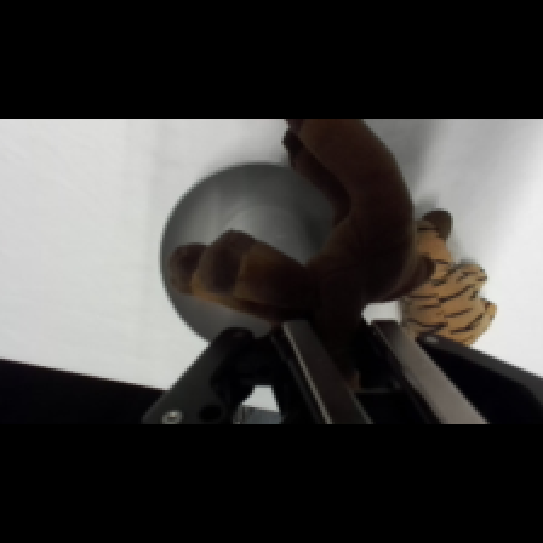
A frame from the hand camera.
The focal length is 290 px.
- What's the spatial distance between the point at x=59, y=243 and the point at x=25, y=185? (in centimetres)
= 6.4
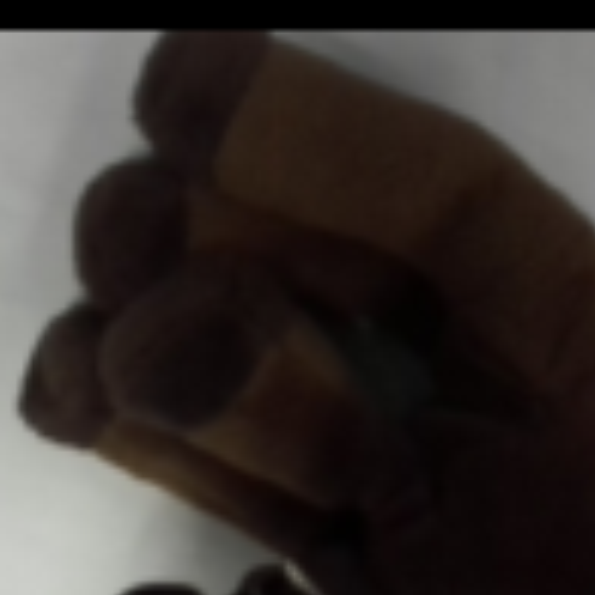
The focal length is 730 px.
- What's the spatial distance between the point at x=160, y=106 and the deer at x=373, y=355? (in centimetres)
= 5.2
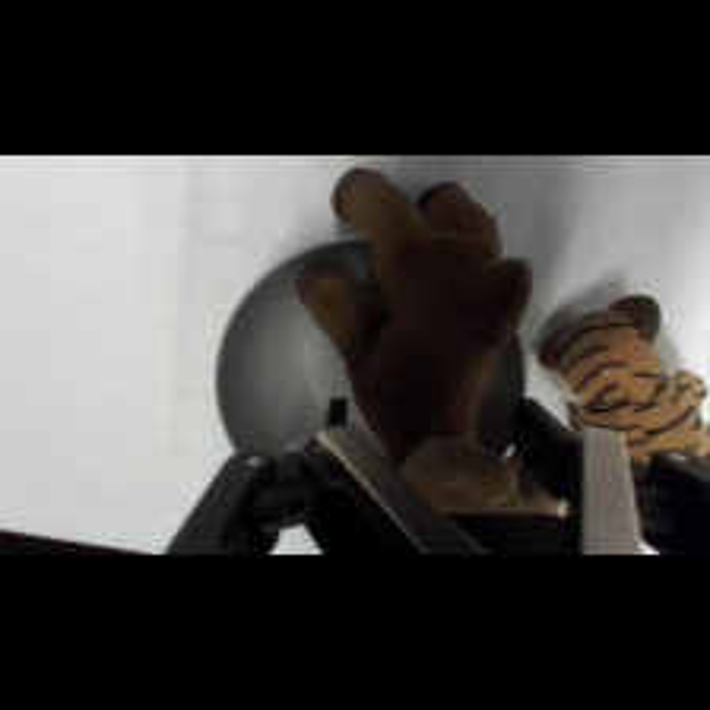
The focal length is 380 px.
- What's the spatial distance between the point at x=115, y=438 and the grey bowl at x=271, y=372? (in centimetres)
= 15.2
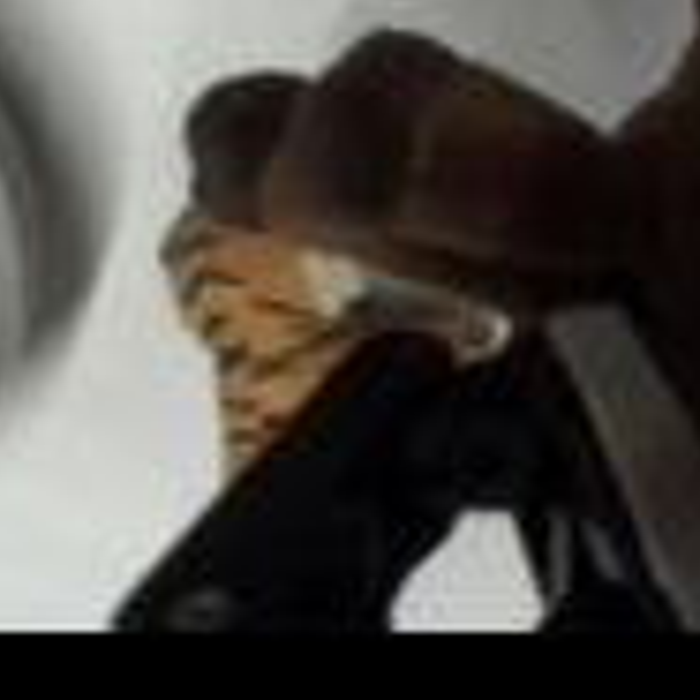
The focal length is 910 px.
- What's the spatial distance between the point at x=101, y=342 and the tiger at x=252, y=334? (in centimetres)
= 9.0
